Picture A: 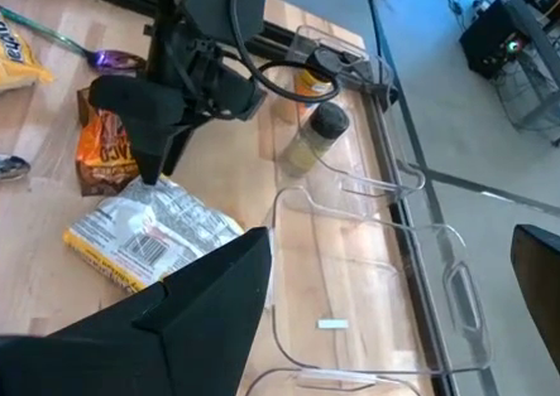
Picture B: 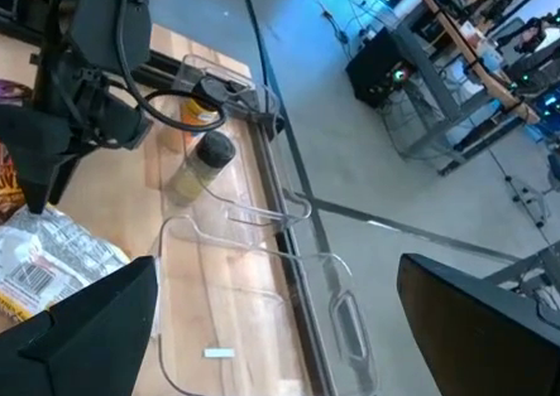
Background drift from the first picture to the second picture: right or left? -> Left.
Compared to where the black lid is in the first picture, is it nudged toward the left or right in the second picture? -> Left.
